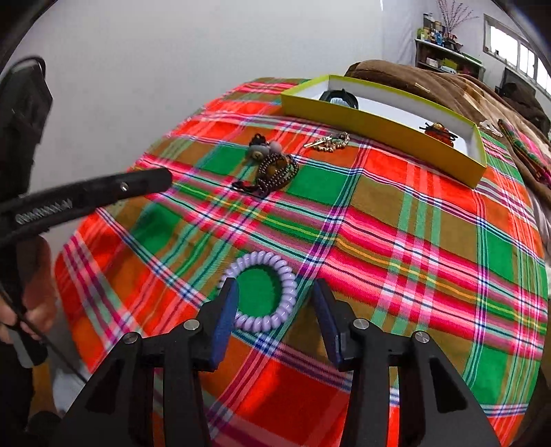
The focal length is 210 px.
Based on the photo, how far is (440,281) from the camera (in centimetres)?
11.1

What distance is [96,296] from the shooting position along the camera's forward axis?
141 millimetres

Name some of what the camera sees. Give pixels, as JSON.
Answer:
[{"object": "lilac spiral hair tie", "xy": [267, 292]}]

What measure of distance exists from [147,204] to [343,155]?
214mm

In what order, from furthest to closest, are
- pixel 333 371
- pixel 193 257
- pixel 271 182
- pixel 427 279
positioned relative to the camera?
pixel 271 182
pixel 193 257
pixel 427 279
pixel 333 371

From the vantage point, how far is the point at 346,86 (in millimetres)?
300

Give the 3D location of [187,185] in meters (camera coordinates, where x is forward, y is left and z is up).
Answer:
(0.208, 0.091, 0.049)

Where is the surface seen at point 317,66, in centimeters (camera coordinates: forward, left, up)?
(92.1, -24.8, 93.5)

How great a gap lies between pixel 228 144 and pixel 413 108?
0.975ft

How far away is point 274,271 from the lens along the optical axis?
137 mm

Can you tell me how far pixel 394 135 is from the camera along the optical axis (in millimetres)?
189

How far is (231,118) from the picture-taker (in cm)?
28.7

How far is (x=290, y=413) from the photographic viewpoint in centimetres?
8.4

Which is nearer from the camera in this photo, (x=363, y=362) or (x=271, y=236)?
(x=363, y=362)

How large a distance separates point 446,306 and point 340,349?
98 mm

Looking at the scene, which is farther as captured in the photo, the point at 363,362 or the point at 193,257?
the point at 193,257

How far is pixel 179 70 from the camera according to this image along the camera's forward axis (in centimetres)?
59.2

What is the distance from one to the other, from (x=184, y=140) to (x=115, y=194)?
207mm
